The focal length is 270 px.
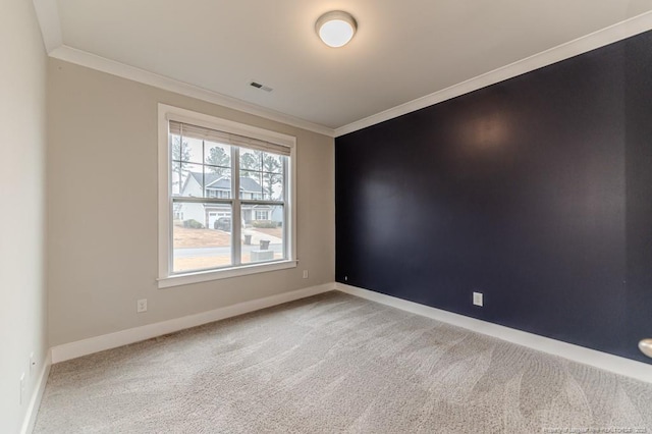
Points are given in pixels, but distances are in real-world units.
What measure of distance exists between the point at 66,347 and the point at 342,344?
2.35m

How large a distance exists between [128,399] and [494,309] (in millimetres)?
3123

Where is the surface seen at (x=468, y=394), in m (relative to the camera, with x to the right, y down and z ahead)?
(0.96, 1.20, 1.83)

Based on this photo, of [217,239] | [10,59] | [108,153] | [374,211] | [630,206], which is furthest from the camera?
[374,211]

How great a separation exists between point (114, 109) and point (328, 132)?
275 cm

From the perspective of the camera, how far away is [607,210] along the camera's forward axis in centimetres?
211

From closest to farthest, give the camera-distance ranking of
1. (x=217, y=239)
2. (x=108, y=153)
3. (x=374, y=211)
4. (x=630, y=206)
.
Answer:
(x=630, y=206) < (x=108, y=153) < (x=217, y=239) < (x=374, y=211)

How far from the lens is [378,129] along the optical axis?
3.81 meters

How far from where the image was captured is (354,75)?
2729 mm

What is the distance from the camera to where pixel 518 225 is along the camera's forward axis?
2.55m

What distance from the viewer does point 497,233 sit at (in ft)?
8.81

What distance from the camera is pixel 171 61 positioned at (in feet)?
8.10

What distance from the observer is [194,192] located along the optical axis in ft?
10.0

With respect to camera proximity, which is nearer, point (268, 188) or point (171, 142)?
point (171, 142)

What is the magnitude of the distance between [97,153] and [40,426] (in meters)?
2.01

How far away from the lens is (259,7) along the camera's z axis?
185 cm

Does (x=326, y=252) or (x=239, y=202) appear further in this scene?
(x=326, y=252)

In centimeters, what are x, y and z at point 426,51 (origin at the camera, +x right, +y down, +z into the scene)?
(87, -143, 234)

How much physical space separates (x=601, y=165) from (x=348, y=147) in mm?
2864

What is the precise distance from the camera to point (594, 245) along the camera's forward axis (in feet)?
7.10

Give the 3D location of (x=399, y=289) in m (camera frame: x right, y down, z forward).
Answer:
(0.96, 0.95, 3.52)

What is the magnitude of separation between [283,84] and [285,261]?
2266mm
